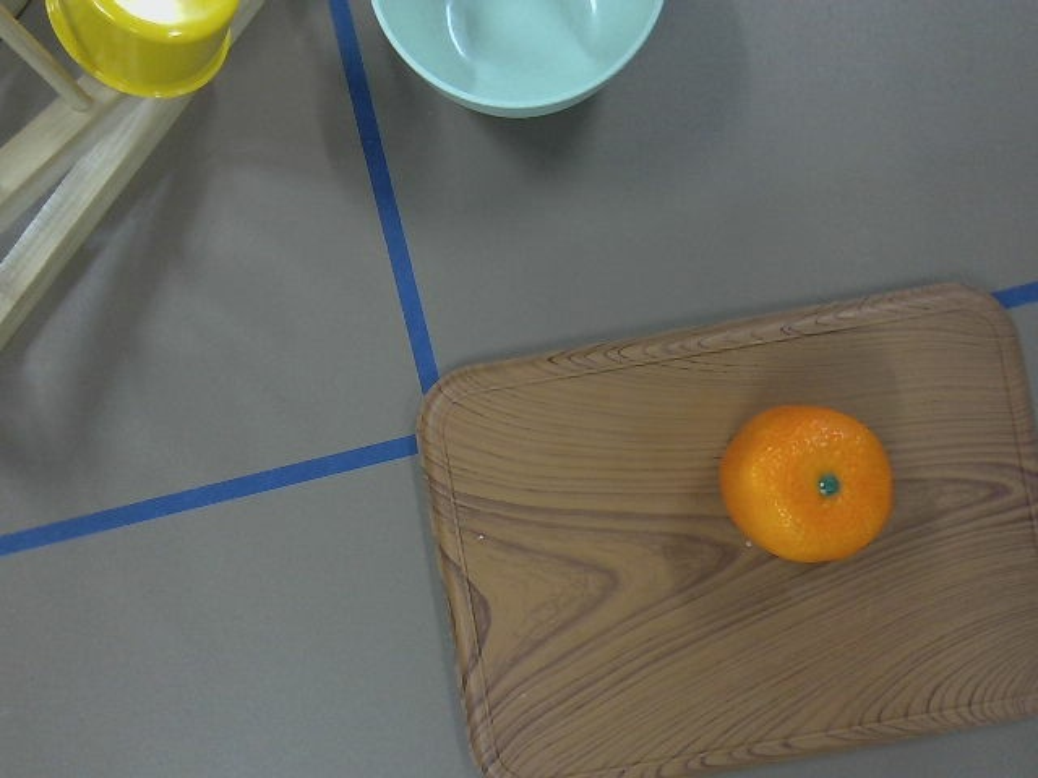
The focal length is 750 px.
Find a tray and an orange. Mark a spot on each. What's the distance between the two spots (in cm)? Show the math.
Tray: at (633, 641), depth ≈ 36.2 cm
Orange: at (805, 470), depth ≈ 32.1 cm
Offset in the image plane ≈ 10.9 cm
Depth offset = 36.2 − 32.1 = 4.1 cm
Distance = √(offset in the image plane² + depth offset²) = √(10.9² + 4.1²) = 11.6 cm
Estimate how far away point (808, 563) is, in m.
0.365
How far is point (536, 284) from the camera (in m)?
0.384
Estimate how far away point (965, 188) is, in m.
0.384
